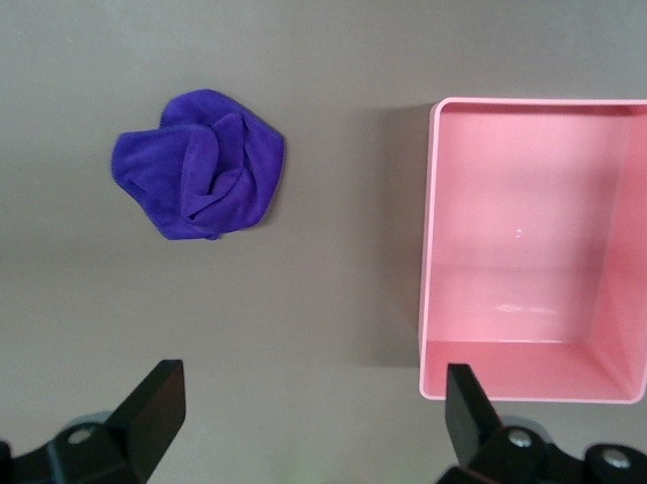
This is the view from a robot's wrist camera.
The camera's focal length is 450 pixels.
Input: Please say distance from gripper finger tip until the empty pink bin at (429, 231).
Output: 29.1cm.
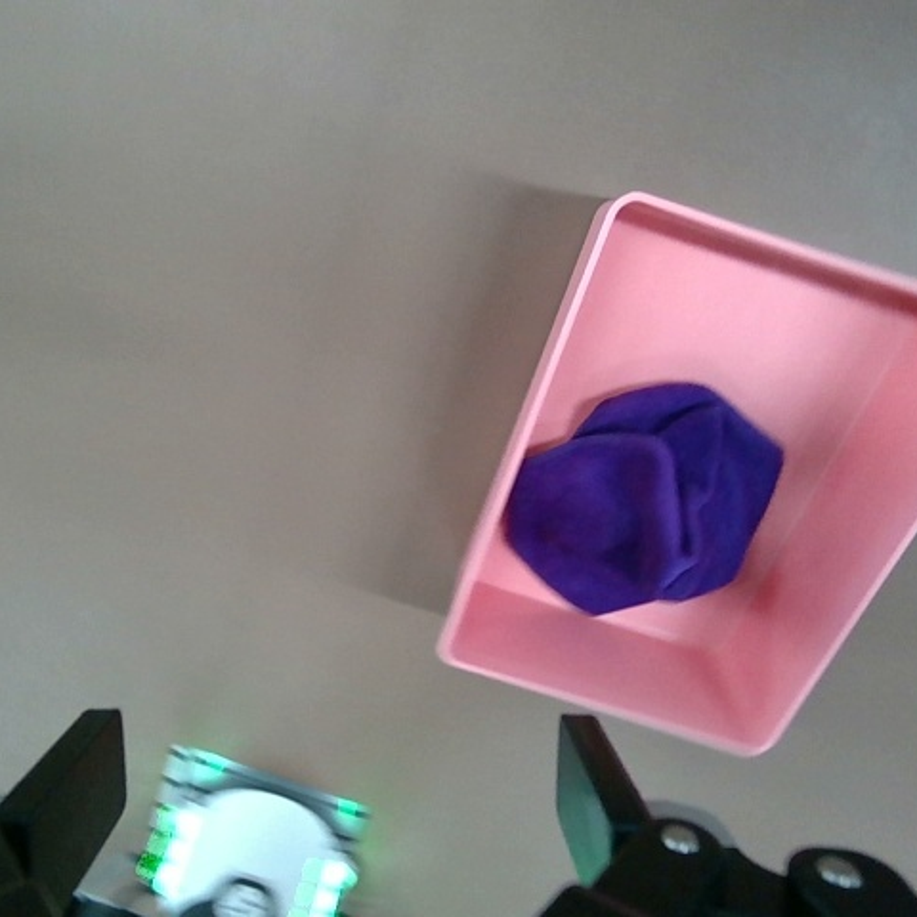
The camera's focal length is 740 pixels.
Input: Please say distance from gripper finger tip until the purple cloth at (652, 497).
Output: 38.6cm.
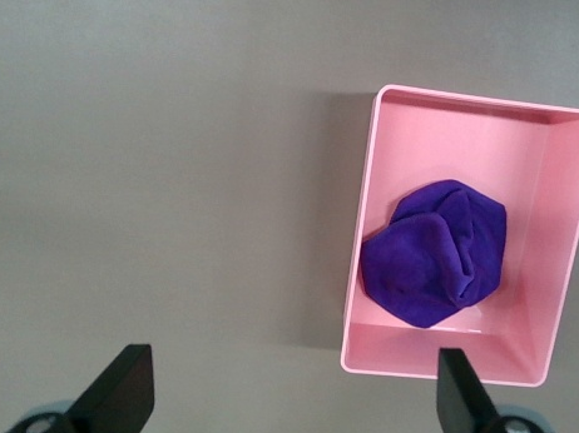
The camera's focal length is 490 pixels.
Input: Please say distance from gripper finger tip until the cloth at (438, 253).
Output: 44.0cm.
